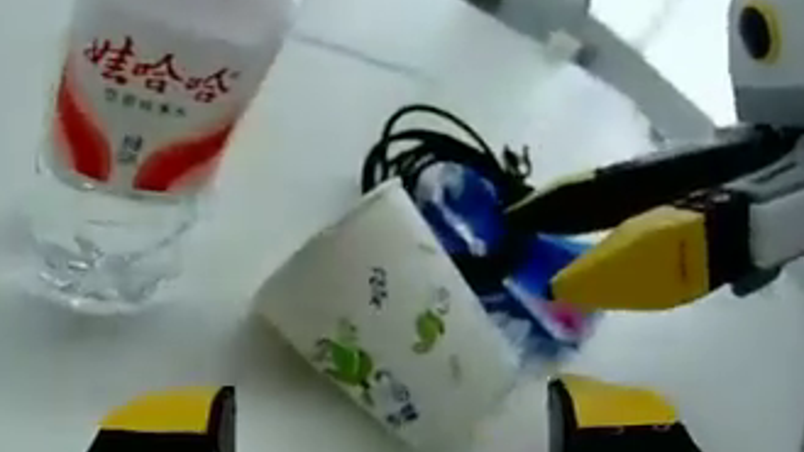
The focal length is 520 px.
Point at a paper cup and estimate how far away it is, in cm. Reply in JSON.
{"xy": [375, 304], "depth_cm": 15.7}
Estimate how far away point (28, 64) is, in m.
0.227
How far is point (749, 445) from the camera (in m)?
0.314
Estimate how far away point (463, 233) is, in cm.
29.8
